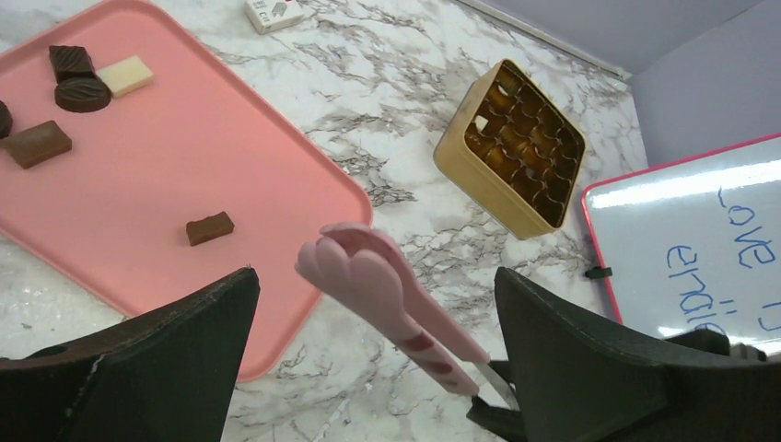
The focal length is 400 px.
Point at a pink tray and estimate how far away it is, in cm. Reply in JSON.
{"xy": [212, 138], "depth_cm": 36.5}
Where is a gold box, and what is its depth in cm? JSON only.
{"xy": [516, 152], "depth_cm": 53.0}
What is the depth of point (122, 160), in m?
0.325
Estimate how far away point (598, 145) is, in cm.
70.4
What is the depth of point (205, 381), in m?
0.106
